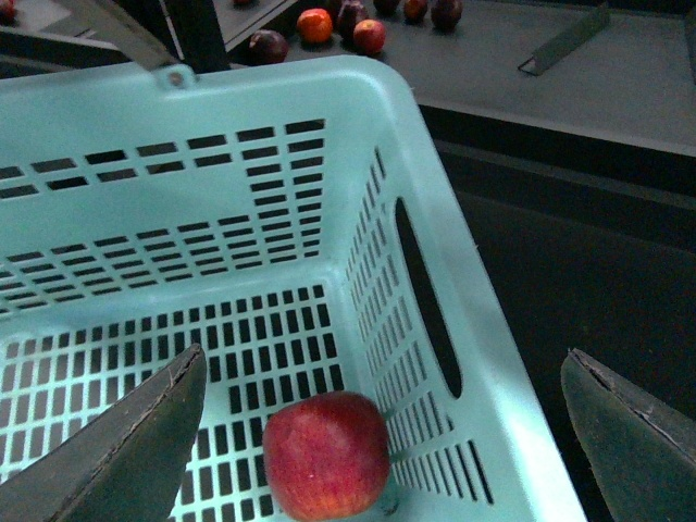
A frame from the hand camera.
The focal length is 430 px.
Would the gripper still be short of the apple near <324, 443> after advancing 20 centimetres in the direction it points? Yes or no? No
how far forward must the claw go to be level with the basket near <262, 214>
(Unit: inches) 8.8 inches ahead.
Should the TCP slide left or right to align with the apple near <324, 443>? It's left for the apple near <324, 443>.
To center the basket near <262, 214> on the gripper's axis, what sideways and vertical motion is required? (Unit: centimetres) The gripper should go 7.2 centimetres left and 5.9 centimetres down.
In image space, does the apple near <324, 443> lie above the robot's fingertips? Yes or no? No.
